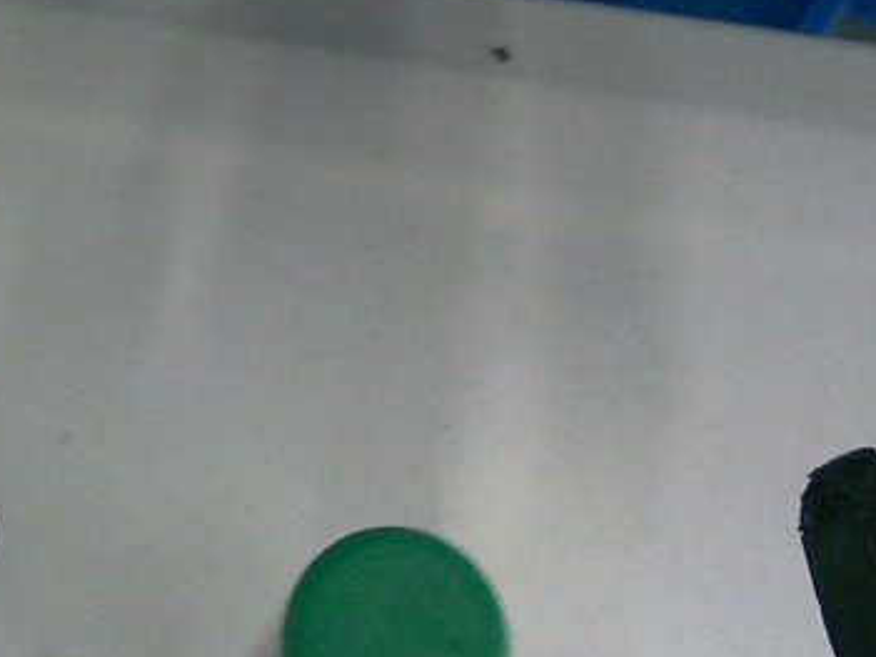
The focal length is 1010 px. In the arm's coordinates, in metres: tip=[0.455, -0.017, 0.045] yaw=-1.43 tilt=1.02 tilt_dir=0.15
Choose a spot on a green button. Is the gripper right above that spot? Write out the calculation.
Green button: pixel (398, 648)
Going straight down, the gripper lands at: (368, 611)
Error right in the image ≈ 0.004 m
Error up in the image ≈ -0.006 m
Image right, in the arm's axes = (cos(yaw), sin(yaw)) = (cos(-1.43), sin(-1.43)) = (0.140, -0.990)
Image up, in the arm's axes = (-sin(yaw), cos(yaw)) = (0.990, 0.140)
Move = error right · image right + error up · image up = 0.004 · (0.140, -0.990) + (-0.006) · (0.990, 0.140) = (-0.005, -0.005) m
New position = tip + move = (0.455, -0.017) + (-0.005, -0.005) = (0.450, -0.022) m
Length of the move = √((-0.005)² + (-0.005)²) = 0.007 m
Lined up (within 0.02 m)? 0.007 < 0.02, so yes
